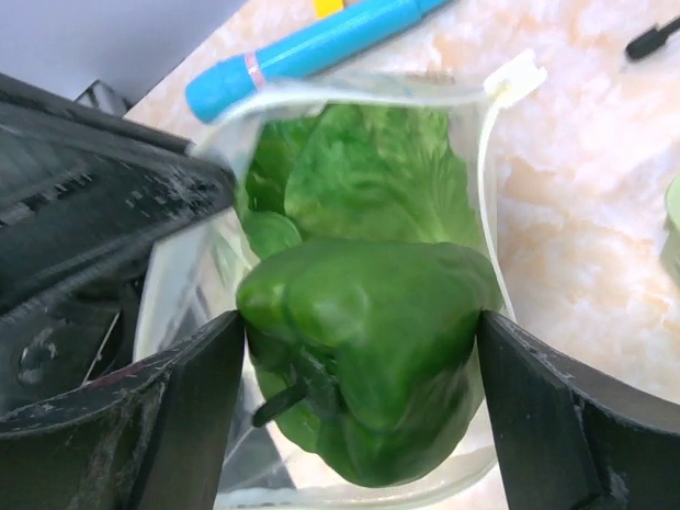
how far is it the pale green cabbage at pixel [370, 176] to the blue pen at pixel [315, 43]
roughly 221 mm
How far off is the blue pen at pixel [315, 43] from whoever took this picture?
roughly 369 mm
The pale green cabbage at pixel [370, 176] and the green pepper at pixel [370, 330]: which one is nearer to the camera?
the green pepper
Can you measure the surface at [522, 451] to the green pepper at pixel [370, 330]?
roughly 44 mm
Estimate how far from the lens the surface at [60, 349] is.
roughly 267 mm
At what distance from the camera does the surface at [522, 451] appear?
roughly 104 mm
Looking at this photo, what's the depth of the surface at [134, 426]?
roughly 79 mm
